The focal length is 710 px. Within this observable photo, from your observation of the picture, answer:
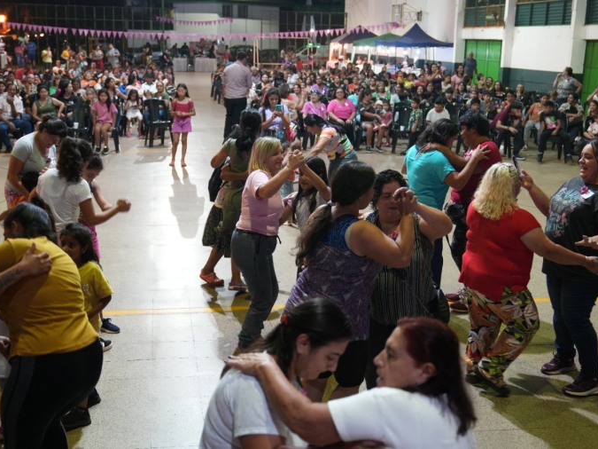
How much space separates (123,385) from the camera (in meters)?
4.51

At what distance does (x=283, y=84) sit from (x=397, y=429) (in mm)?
13948

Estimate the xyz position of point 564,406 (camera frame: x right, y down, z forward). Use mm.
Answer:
(1635, 1121, 4459)

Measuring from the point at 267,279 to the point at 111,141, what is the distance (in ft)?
38.2

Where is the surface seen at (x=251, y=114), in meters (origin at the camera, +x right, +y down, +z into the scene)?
(-0.42, -0.95, 6.19)

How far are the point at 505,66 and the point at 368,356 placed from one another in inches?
846

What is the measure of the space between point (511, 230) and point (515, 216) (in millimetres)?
80

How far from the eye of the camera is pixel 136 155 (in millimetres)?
13383

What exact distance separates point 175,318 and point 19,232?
2669 millimetres

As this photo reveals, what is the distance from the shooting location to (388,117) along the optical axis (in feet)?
48.5

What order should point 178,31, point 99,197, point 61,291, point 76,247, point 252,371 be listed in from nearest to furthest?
point 252,371 < point 61,291 < point 76,247 < point 99,197 < point 178,31

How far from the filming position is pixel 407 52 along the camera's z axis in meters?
32.7

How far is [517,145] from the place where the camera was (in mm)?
14102

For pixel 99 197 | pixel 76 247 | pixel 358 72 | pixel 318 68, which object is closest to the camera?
pixel 76 247

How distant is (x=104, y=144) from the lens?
538 inches

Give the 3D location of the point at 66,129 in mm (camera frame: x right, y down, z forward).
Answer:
(-1917, -776, 5823)

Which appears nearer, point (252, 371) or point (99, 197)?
point (252, 371)

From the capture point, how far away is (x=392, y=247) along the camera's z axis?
3328 millimetres

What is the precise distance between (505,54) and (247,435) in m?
23.3

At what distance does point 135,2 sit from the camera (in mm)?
43257

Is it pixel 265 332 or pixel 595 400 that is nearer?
pixel 595 400

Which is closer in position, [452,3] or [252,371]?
[252,371]

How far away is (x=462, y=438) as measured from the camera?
204cm
